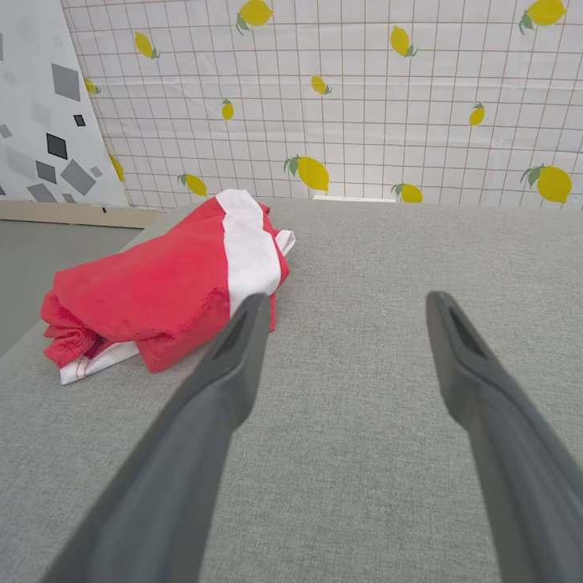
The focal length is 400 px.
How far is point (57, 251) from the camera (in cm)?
115.6
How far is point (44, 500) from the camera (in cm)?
22.4
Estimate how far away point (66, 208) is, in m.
1.23
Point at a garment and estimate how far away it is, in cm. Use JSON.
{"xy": [144, 302], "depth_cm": 27.3}
